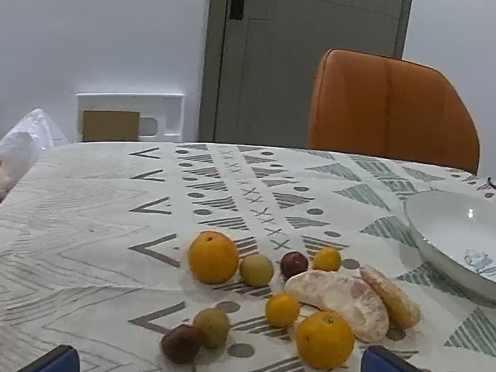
<question>From the camera's viewpoint, should the yellowish fruit near column 324, row 340 be moved right or left to close the sideways gap to the green-yellow fruit near column 213, row 321?</question>
<answer>left</answer>
<question>To swap the places of the dark reddish fruit near column 292, row 264 and the dark brown fruit near column 180, row 345, which way in the image must the dark reddish fruit near column 292, row 264 move, left or right?</question>
<answer>left</answer>
<question>If you flipped this picture across its vertical axis, on which side of the yellowish fruit near column 324, row 340 would the dark brown fruit near column 180, row 345 be: left or right?</question>
<answer>right</answer>
<question>Reading this photo right to left, which comes first, the green-yellow fruit near column 213, row 321 or the dark reddish fruit near column 292, row 264?</question>
<answer>the dark reddish fruit</answer>
